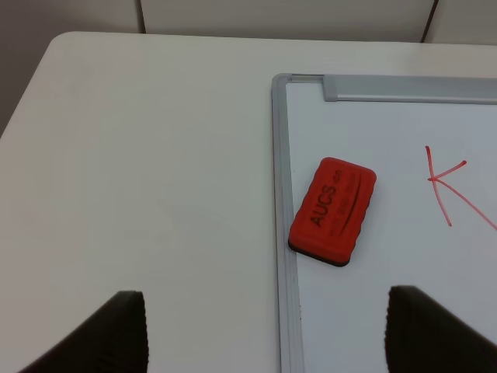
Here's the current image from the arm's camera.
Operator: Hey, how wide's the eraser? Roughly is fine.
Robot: 56 mm
